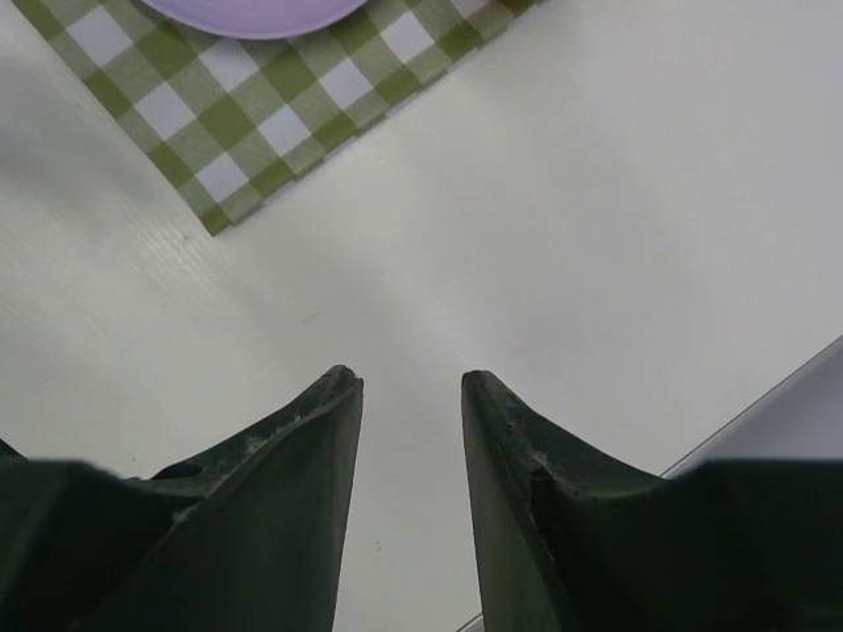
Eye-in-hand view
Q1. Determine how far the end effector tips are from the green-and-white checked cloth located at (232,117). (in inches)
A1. 9.5 in

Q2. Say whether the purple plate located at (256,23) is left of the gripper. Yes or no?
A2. yes

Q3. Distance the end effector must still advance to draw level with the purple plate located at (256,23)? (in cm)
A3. 23.2 cm

